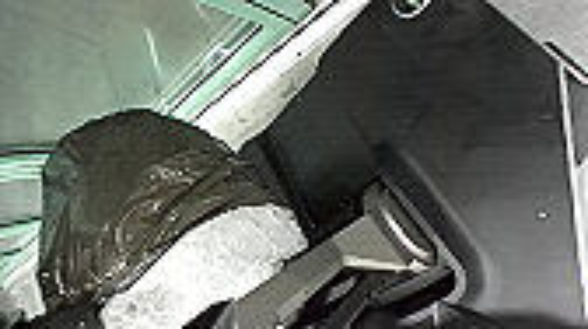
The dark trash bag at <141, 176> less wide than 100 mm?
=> No.
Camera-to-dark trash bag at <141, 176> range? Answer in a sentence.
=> Its depth is about 346 mm.
